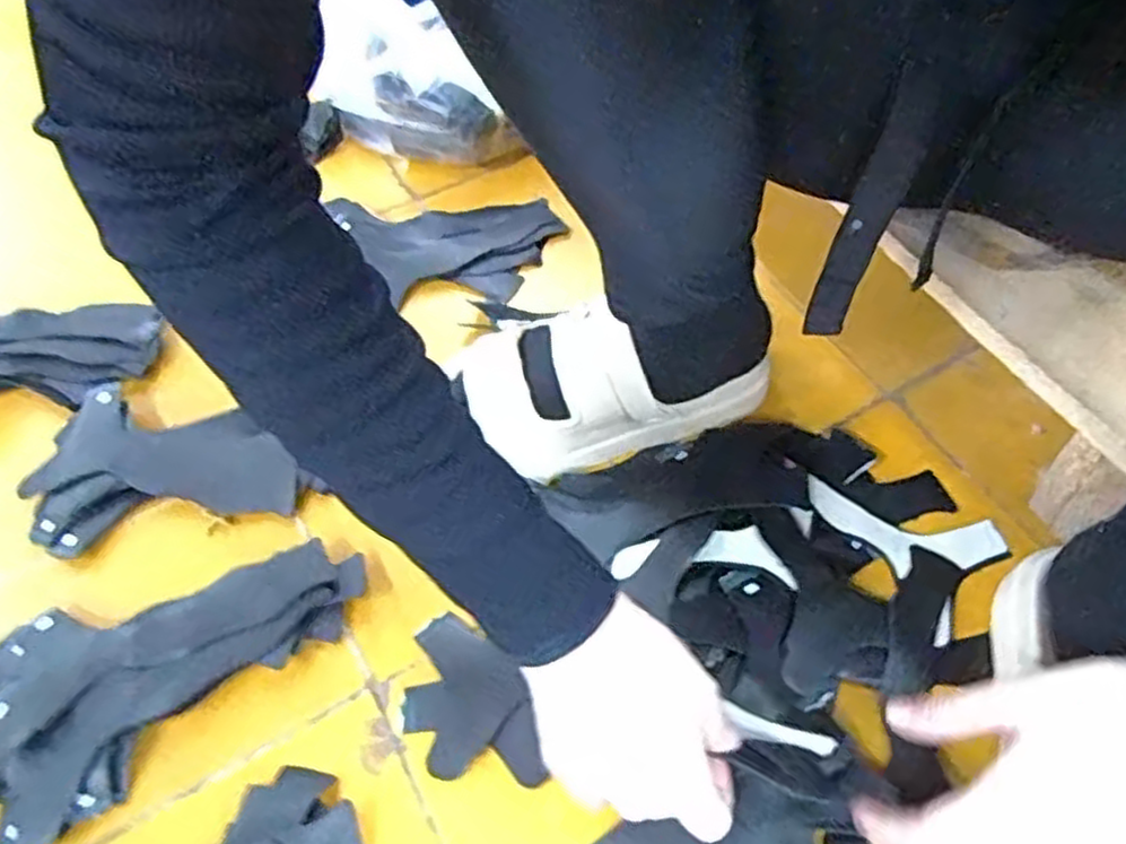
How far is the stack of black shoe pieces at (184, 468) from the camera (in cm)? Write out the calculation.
Edges: (30, 533), (310, 478)
True size ≈ 19.9 cm
Size in pixels = sqrt((310 - 30)^2 + (533 - 478)^2) = 285 px
Focal length ≈ 820 px
Distance = focal length * true size / size in pixels = 820 * 19.9 / 285 = 57.3 cm
